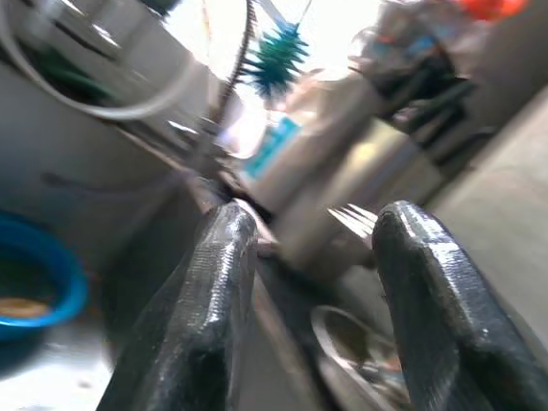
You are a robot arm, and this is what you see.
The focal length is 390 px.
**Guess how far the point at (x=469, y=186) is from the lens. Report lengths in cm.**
Seen from the camera, the point at (x=469, y=186) lies at a depth of 67.6cm.

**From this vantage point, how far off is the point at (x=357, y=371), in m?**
In this image, the depth of the point at (x=357, y=371) is roughly 0.337m.

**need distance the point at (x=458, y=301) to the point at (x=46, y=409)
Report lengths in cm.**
The segment joining the point at (x=458, y=301) and the point at (x=46, y=409) has a length of 46.2cm.

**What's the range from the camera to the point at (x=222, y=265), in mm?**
Relative to the camera, the point at (x=222, y=265) sits at a depth of 69mm.

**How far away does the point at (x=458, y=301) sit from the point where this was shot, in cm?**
Looking through the camera, the point at (x=458, y=301) is about 5.9cm away.

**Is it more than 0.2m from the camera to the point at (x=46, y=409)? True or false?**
true

